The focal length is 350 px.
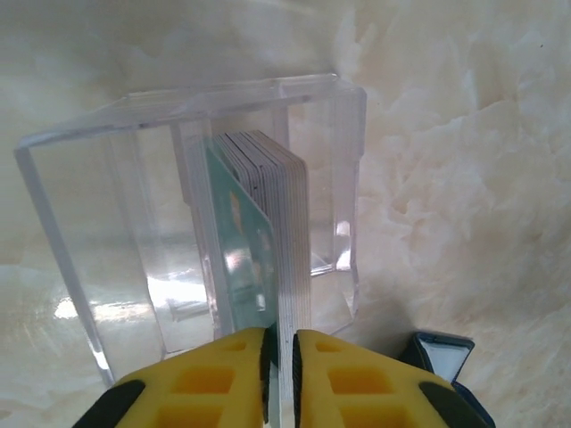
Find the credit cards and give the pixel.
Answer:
(278, 206)

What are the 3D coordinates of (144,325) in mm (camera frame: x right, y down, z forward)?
(-66, 53, 171)

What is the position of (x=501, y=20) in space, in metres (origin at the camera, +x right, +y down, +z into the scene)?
(0.119, -0.106, 0.186)

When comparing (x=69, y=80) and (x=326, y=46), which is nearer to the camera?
(x=69, y=80)

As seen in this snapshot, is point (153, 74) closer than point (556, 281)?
Yes

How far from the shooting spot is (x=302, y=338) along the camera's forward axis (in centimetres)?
8.2

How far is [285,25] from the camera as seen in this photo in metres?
0.145

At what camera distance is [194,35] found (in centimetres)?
13.3

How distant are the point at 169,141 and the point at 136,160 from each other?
1.5cm

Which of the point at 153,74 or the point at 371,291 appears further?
the point at 371,291

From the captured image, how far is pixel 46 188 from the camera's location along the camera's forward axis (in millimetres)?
133

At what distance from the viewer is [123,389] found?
61 millimetres

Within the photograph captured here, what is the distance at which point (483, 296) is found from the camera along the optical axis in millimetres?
281

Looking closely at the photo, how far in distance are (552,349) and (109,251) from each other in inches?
17.67

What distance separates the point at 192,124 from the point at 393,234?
13.5 centimetres

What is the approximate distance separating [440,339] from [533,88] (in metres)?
0.187

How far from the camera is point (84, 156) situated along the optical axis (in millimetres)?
133

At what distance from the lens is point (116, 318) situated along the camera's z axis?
164 mm
